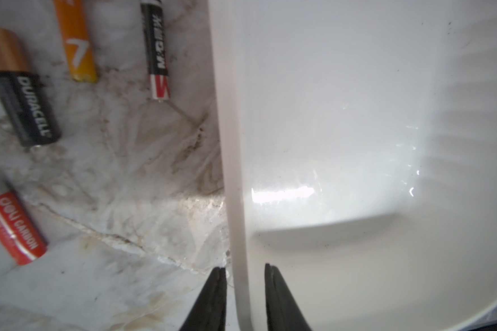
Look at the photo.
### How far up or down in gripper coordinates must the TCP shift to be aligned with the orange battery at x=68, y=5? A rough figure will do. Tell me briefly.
Move 4 inches up.

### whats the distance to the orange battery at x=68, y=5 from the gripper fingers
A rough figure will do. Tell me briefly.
I estimate 6 inches.

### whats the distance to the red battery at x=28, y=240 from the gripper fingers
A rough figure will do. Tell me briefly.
I estimate 5 inches.

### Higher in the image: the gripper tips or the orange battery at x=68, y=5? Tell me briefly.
The orange battery at x=68, y=5 is higher in the image.

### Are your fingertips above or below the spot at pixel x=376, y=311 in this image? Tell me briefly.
In the image, the fingertips are above the spot at pixel x=376, y=311.

